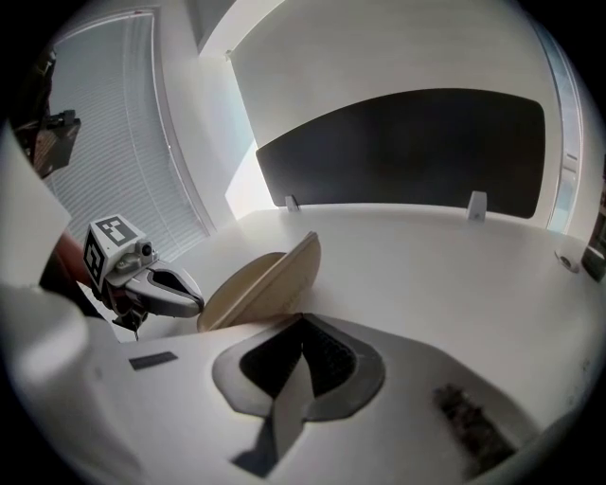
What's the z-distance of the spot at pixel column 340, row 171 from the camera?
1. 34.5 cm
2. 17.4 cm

1

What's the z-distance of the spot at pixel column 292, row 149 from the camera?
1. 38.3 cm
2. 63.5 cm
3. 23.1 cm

1

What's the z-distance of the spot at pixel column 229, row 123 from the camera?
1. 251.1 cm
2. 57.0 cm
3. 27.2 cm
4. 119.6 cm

2

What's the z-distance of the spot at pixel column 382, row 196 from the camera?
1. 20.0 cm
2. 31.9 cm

2

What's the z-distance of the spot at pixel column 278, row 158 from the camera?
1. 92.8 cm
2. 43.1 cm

2

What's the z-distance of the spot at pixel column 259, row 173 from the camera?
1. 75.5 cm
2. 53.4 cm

1

